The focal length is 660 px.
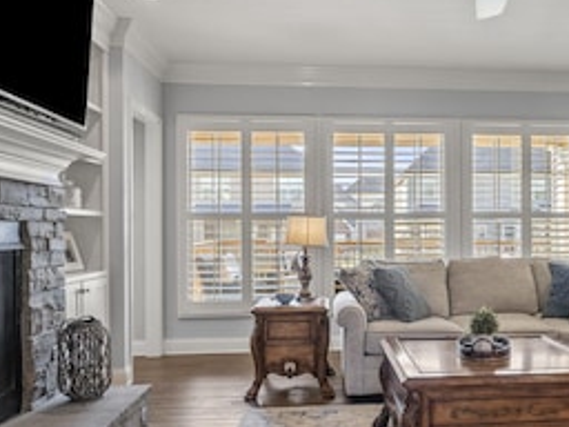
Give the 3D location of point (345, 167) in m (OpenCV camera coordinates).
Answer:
(0.60, -0.42, 6.10)

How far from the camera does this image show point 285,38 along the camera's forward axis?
5.18 metres

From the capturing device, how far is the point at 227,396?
4.50m

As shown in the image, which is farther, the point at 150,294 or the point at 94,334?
the point at 150,294

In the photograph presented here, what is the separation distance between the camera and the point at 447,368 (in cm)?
286

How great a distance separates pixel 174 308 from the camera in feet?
20.0

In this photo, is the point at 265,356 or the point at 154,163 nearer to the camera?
the point at 265,356

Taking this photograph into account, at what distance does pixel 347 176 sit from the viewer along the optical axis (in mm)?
6107

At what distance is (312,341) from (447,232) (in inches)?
89.6

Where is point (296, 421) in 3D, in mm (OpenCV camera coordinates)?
(90, 1215, 3840)

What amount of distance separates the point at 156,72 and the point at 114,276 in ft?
6.51

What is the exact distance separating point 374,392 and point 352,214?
221 centimetres

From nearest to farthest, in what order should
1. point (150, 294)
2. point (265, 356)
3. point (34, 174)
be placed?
1. point (34, 174)
2. point (265, 356)
3. point (150, 294)

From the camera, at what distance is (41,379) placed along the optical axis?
3402 millimetres

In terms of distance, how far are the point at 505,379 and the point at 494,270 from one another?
7.75ft

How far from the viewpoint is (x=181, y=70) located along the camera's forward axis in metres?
6.10

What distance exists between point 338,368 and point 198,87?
9.21 ft

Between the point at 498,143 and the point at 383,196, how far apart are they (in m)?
1.23

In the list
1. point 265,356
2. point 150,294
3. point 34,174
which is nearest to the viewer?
point 34,174

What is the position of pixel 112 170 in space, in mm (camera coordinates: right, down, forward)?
(-1163, -297, 4876)

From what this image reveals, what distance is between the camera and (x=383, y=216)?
20.0 ft

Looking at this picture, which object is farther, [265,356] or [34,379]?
[265,356]

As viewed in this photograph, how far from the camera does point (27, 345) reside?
3.34 m
